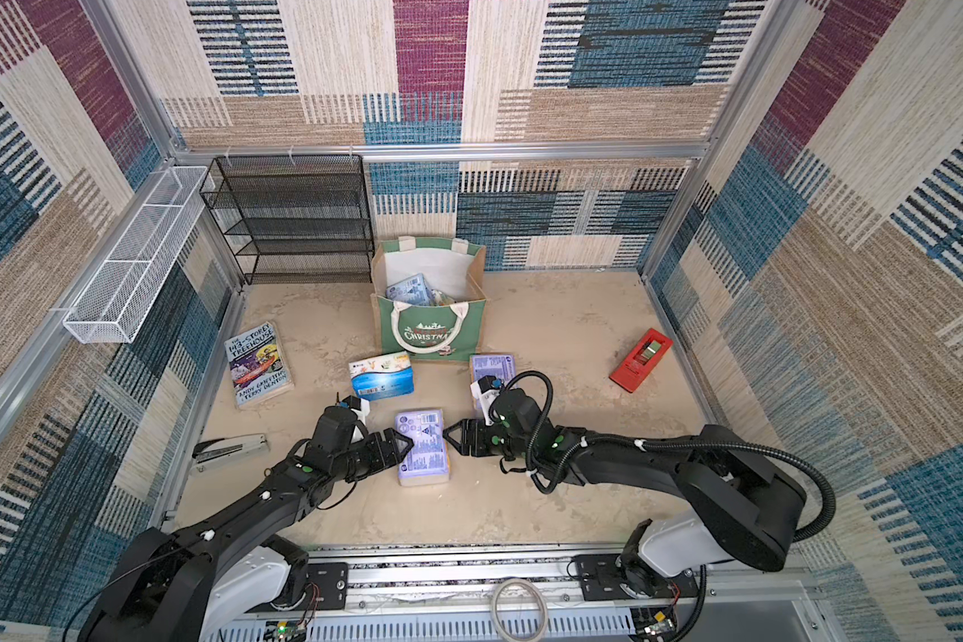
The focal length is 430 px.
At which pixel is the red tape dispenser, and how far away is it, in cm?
(647, 352), 97.9 cm
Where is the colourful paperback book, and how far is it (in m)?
(259, 370), 1.007 m
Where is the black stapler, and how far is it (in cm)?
(234, 451), 88.3 cm
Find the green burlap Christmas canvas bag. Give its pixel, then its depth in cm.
(429, 297), 100.2 cm
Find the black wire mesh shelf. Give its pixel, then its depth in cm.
(282, 215), 111.7 cm
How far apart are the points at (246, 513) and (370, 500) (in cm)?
36.4
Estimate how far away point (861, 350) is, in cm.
64.9
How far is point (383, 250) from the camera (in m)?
0.98
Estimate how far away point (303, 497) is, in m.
0.60
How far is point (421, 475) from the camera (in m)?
0.82
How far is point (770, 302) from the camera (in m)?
0.82
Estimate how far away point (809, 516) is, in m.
0.76
